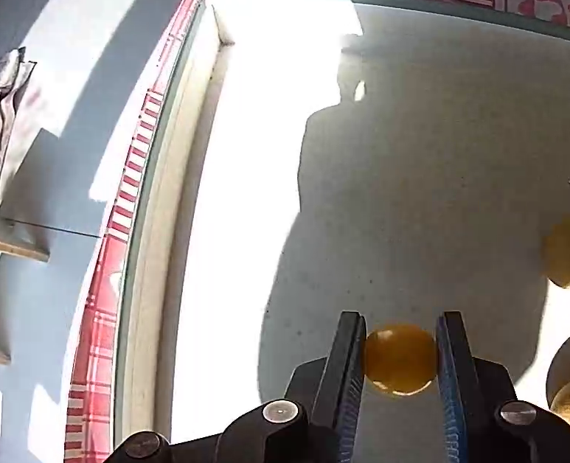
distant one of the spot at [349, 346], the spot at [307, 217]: The spot at [307, 217].
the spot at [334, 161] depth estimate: 177 millimetres.
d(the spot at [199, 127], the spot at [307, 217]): 62 millimetres.
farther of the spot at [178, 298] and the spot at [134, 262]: The spot at [178, 298].
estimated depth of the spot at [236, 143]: 185 millimetres.
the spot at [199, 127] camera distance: 189 millimetres.
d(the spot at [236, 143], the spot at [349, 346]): 106 millimetres.
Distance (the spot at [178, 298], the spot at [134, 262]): 31 millimetres.
